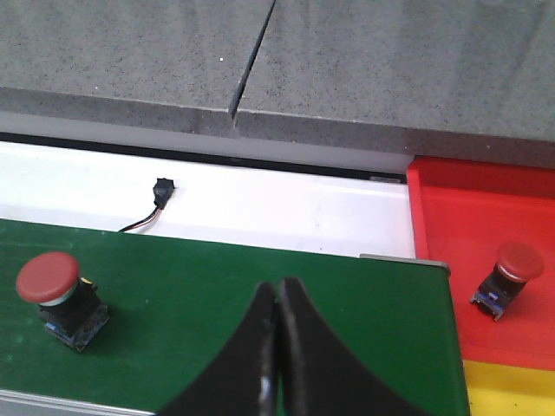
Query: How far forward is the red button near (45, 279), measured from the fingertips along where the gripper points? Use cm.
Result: 14.2 cm
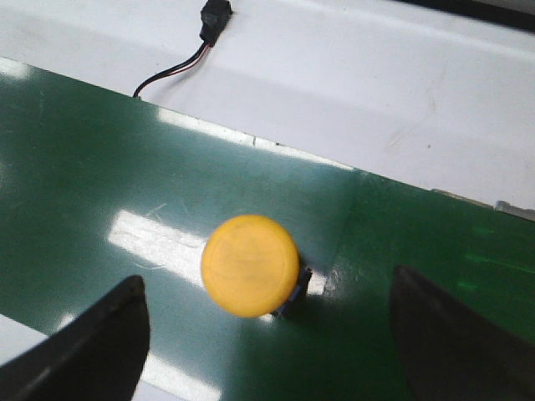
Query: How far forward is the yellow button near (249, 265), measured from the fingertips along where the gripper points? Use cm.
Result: 3.4 cm
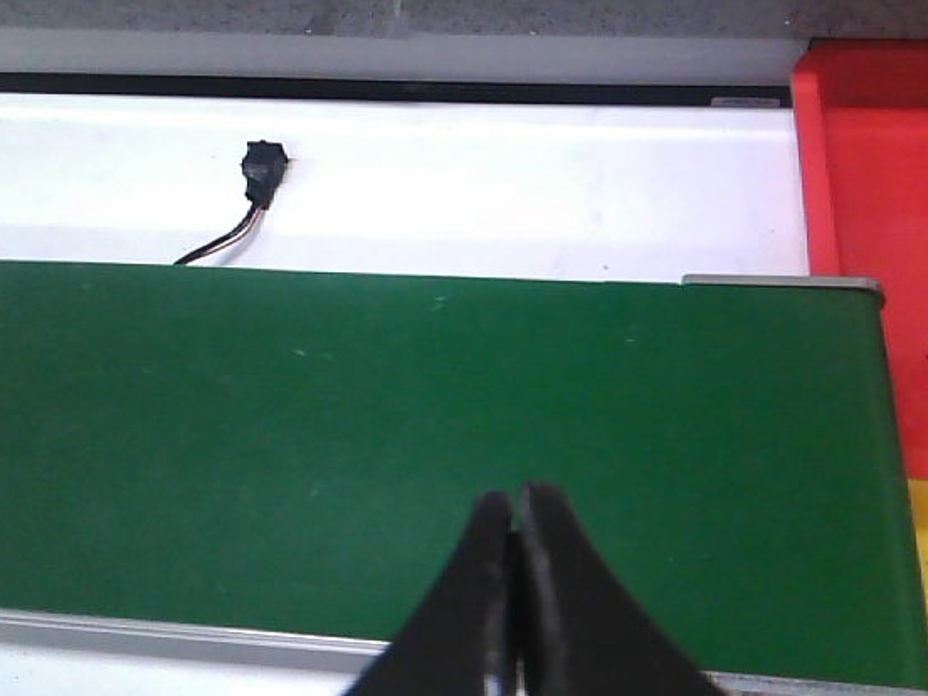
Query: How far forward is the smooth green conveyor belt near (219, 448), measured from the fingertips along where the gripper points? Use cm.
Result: 18.0 cm
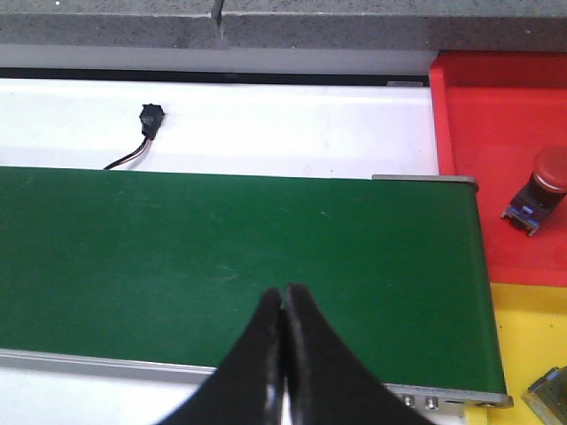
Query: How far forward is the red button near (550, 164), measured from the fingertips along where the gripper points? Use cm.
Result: 21.7 cm
